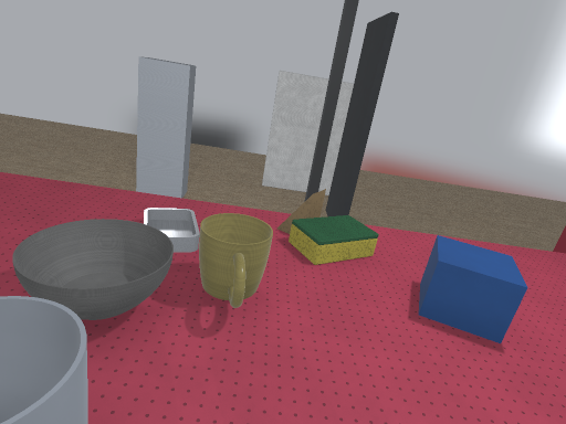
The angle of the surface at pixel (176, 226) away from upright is 90°.
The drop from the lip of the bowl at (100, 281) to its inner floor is 5 centimetres.
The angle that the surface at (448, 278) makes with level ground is 90°.
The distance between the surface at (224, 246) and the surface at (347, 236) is 19 centimetres.
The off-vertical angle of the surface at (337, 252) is 0°.
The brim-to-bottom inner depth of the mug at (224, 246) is 6 centimetres.
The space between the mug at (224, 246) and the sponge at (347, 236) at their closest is 8 centimetres.
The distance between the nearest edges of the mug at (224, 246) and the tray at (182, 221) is 4 centimetres.
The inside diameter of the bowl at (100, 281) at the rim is 12 centimetres.
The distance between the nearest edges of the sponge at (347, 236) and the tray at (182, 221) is 12 centimetres.
